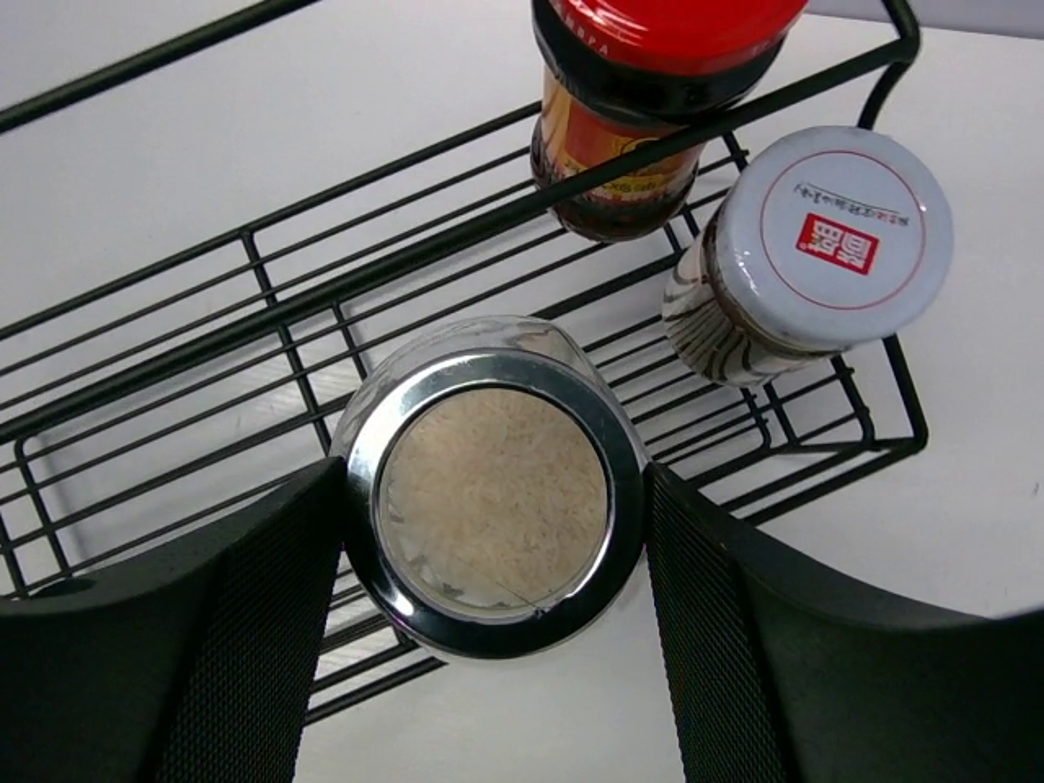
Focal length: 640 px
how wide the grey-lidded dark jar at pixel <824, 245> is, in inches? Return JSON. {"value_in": 2}
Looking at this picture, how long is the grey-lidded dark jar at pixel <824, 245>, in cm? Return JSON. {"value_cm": 10}
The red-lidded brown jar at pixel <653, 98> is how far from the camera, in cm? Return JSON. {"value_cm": 15}
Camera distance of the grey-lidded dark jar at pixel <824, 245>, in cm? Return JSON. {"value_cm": 17}
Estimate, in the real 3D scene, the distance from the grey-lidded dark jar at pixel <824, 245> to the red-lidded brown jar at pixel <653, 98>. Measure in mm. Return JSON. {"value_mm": 61}
